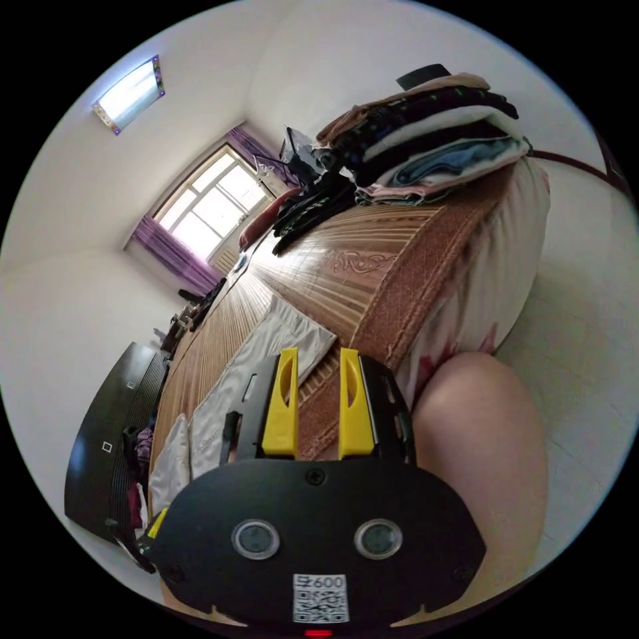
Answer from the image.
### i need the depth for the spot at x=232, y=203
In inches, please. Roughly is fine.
145 inches

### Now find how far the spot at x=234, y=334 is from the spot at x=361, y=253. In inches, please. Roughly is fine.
18 inches

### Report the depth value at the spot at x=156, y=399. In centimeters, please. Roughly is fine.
139 centimeters

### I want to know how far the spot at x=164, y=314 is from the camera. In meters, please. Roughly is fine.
2.65 meters

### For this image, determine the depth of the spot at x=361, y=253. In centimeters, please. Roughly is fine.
29 centimeters

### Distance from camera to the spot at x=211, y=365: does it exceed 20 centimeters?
yes

